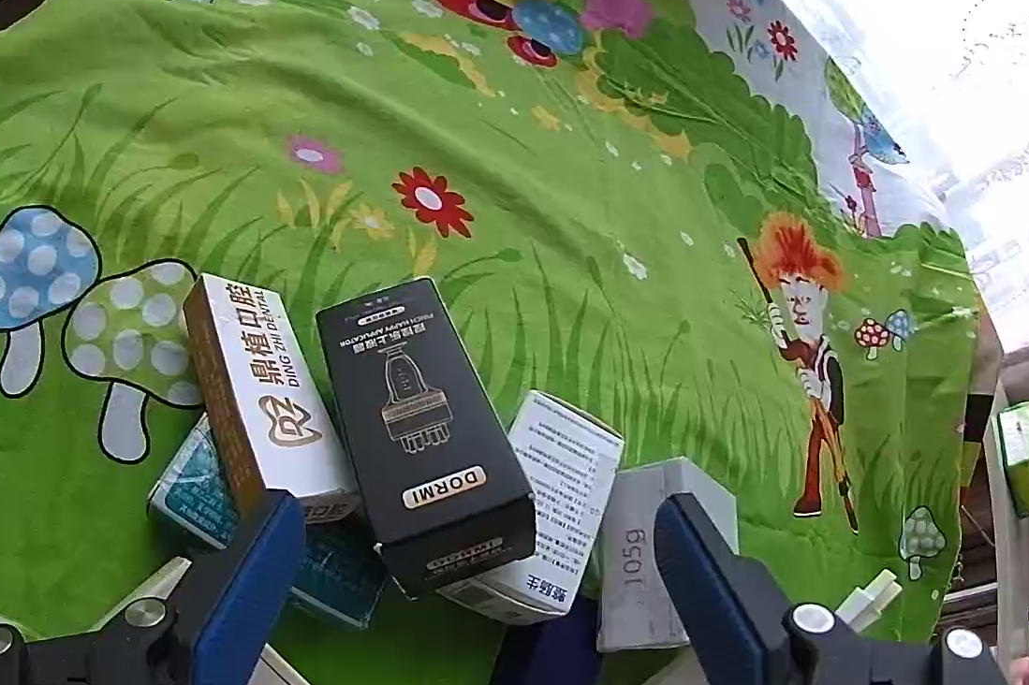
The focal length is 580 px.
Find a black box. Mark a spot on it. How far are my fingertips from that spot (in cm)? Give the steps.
Where the fingertips would meet: at (476, 494), depth ≈ 13.1 cm
Black box: at (442, 484), depth ≈ 12.9 cm
Forward = object depth - fingertip depth = 12.9 - 13.1 = -0.2 cm
Right of the fingertips ≈ -0.8 cm
Down from the fingertips ≈ -0.3 cm
Distance = √(forward² + right² + down²) = √((-0.2)² + (-0.8)² + (-0.3)²) = 0.9 cm
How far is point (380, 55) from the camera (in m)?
0.27
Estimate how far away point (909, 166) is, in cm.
49.9
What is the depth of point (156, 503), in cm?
12.7
